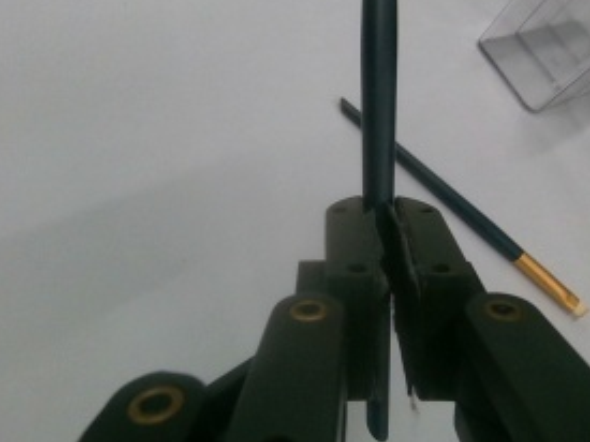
- lens-to-spot at x=481, y=194 distance (m): 0.220
- more distant: the spot at x=228, y=288 or the pen @ x=378, y=80: spot at x=228, y=288
- the spot at x=329, y=104 camera distance (m): 0.215
- the spot at x=586, y=286 camera distance (m): 0.216
- range the spot at x=481, y=194 to the pen @ x=378, y=80 (m): 0.155
- the spot at x=63, y=187 depth from viewpoint (m): 0.161
- the spot at x=252, y=249 camera distance (m): 0.172
